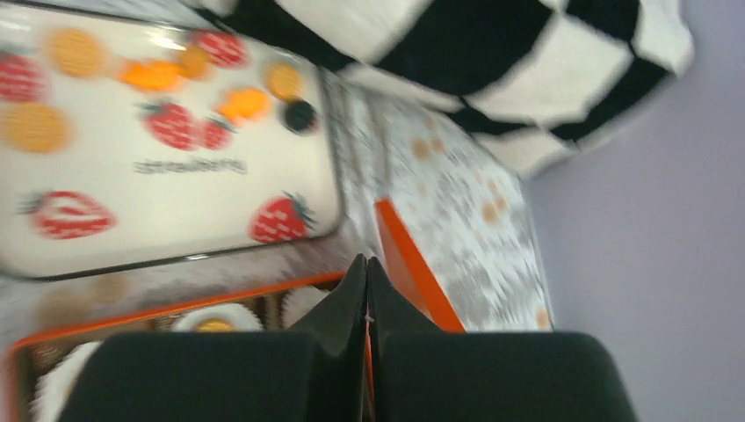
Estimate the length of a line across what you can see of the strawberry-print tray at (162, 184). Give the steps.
Real span ≈ 26.8 cm
Edges: (171, 26), (171, 259)
Apparent span = 259 - 26 = 233 px
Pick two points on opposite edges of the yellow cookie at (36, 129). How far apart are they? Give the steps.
Real span ≈ 4.8 cm
Edges: (36, 103), (36, 152)
Apparent span = 152 - 103 = 49 px
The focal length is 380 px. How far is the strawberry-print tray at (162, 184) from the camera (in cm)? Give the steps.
Distance = focal length · real span / apparent span = 380 · 26.8 / 233 = 43.7 cm
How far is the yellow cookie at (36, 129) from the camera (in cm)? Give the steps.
Distance = focal length · real span / apparent span = 380 · 4.8 / 49 = 37.2 cm
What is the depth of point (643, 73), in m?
0.491
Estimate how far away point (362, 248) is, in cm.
53.2
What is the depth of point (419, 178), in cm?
60.8
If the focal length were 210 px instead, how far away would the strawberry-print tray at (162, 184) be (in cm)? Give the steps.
Distance = focal length · real span / apparent span = 210 · 26.8 / 233 = 24.2 cm
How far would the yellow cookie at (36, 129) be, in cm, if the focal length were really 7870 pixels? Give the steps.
Distance = focal length · real span / apparent span = 7870 · 4.8 / 49 = 770.9 cm
